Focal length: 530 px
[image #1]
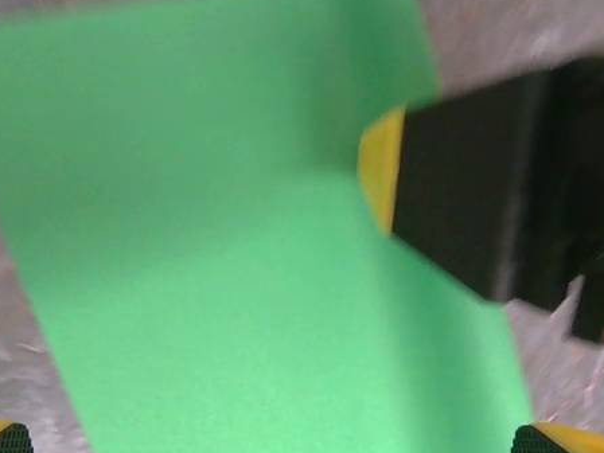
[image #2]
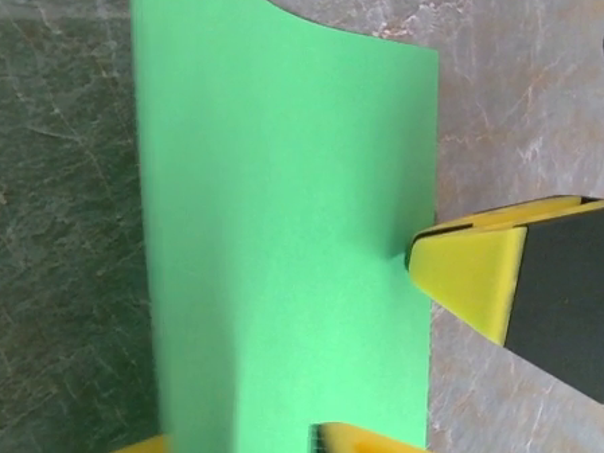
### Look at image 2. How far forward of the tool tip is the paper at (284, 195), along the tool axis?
67 millimetres.

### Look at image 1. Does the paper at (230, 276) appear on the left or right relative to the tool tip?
Left.

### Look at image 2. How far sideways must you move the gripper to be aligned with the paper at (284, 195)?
Right: 3 millimetres.

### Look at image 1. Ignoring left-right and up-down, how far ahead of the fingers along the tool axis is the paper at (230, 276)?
75 millimetres.

